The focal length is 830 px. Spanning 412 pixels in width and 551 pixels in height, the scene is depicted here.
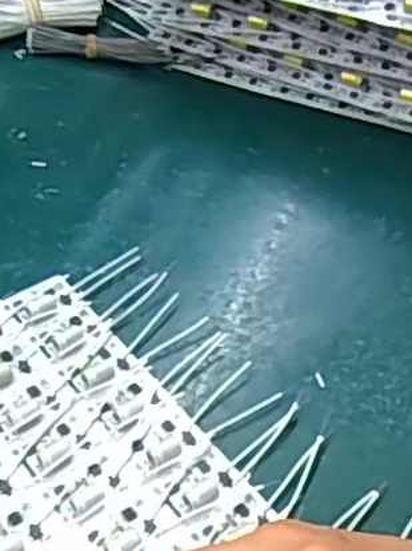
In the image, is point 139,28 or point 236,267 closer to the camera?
point 236,267

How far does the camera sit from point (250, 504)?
304 millimetres

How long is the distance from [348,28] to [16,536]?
319 millimetres

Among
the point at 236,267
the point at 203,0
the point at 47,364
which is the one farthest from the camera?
the point at 203,0

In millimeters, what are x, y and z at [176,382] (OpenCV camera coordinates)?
(-12, 44, 341)

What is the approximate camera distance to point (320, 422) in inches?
13.13

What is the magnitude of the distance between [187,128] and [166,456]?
0.703 ft

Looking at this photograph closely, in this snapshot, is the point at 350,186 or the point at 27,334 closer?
the point at 27,334

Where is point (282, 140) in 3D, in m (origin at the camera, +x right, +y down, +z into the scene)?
(0.041, -0.074, 0.463)

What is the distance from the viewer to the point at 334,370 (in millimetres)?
354

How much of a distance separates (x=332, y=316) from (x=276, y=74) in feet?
0.580

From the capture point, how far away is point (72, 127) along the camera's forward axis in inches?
18.09

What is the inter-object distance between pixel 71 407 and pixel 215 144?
0.190m

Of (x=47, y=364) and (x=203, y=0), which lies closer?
(x=47, y=364)

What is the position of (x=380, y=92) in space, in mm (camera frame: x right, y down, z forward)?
(95, -100, 468)

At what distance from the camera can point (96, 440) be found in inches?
12.52

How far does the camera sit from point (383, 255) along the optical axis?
404 mm

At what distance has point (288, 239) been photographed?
40.8cm

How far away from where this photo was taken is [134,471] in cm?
31.0

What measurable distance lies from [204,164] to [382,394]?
16.4cm

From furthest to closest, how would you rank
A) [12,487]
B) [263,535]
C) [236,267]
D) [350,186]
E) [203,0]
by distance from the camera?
1. [203,0]
2. [350,186]
3. [236,267]
4. [12,487]
5. [263,535]

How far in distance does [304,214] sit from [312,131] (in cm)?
7.0

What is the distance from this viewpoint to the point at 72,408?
12.89 inches
